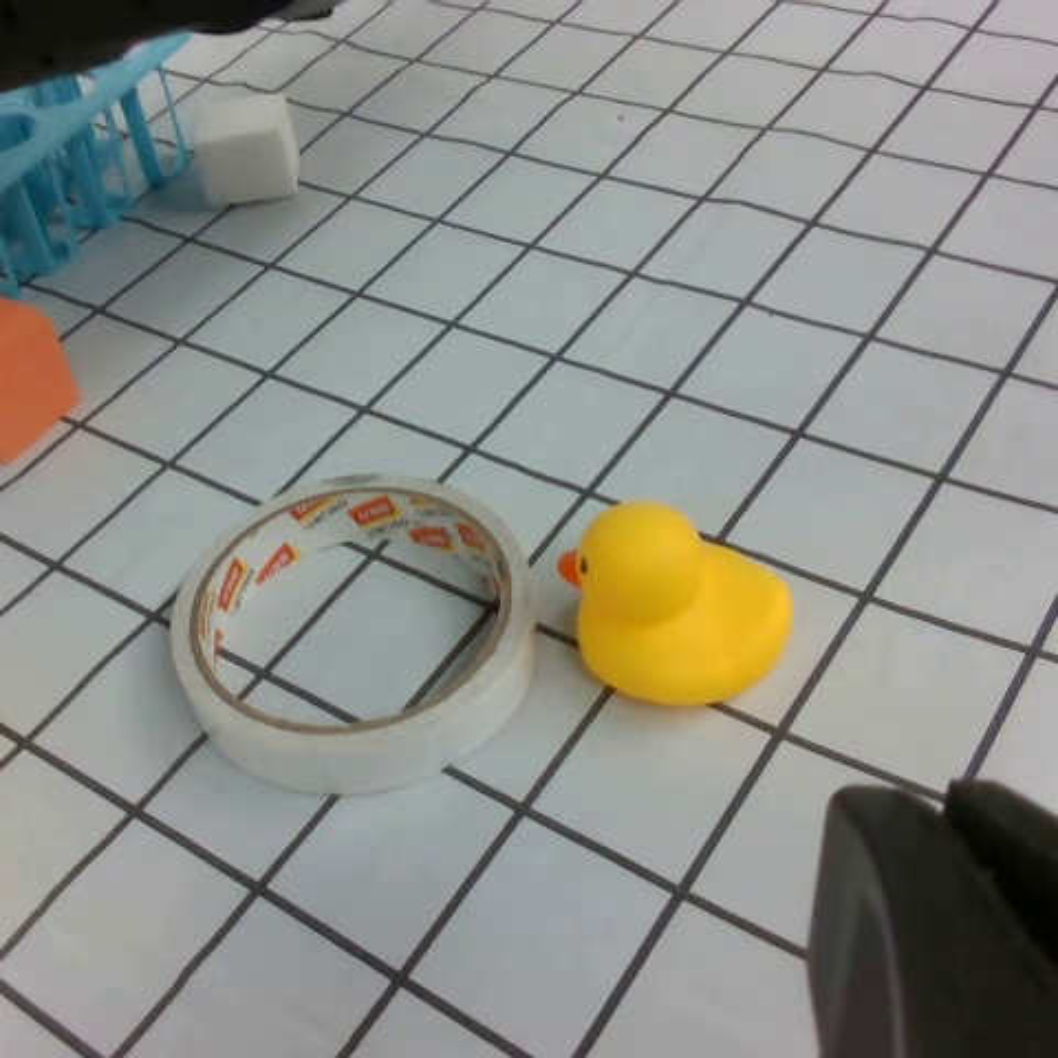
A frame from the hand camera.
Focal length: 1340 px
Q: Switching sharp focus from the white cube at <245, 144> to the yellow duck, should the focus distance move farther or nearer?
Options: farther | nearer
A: nearer
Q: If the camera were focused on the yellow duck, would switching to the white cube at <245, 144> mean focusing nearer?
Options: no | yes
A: no
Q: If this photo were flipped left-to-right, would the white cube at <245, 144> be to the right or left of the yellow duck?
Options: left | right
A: right
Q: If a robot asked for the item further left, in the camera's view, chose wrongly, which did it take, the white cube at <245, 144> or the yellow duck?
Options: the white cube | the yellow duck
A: the yellow duck
